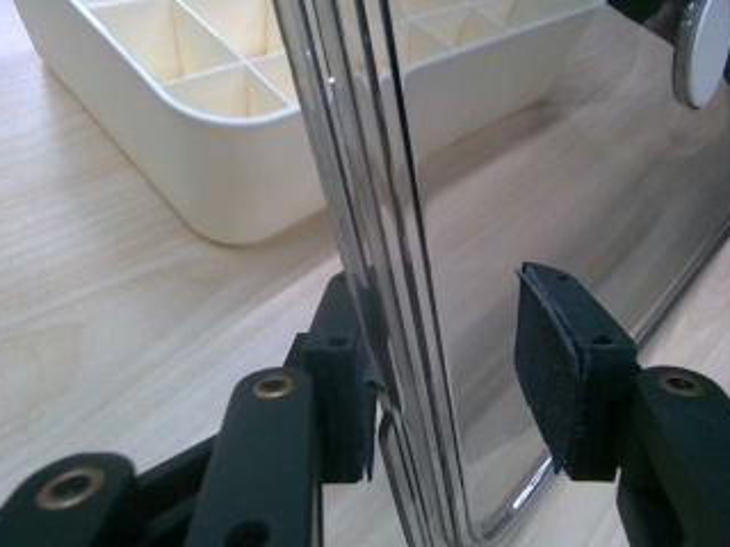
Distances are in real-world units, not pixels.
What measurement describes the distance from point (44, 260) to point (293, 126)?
0.118 metres

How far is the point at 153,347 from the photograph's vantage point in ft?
0.641

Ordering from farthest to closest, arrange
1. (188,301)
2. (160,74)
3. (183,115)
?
(160,74)
(188,301)
(183,115)

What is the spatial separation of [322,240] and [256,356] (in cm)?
6.8

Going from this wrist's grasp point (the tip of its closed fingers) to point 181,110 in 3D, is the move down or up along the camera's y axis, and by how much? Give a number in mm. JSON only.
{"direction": "up", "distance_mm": 59}

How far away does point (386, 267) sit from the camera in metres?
0.073

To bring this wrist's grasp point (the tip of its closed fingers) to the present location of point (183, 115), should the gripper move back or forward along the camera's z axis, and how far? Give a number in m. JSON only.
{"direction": "forward", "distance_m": 0.052}

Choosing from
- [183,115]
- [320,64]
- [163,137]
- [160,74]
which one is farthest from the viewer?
[160,74]

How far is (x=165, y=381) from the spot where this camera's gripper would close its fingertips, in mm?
125

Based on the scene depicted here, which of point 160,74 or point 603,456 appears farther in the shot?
point 160,74

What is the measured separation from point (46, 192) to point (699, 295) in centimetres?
34.1

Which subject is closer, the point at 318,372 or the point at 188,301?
the point at 318,372

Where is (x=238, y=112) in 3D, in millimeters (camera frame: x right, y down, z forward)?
(-61, -78, 244)

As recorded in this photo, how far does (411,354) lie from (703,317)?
0.260 metres

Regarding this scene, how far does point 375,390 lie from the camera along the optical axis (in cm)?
8.3

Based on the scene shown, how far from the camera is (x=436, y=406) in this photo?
8.2 centimetres

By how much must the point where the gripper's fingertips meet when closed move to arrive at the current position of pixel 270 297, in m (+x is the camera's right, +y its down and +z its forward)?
(-0.059, 0.004, 0.107)

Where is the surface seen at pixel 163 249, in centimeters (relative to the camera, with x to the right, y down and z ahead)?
(-8.8, -1.0, 22.2)

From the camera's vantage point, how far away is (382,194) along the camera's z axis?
6.8 centimetres

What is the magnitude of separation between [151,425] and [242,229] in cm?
8.5

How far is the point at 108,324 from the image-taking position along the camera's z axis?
0.648 feet

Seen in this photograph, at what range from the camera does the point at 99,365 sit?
0.617ft

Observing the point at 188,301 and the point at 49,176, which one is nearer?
the point at 188,301

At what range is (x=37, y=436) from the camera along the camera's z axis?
0.171 metres

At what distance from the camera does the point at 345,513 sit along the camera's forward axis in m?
0.174

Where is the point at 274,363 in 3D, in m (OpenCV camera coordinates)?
(-0.036, 0.036, 0.201)
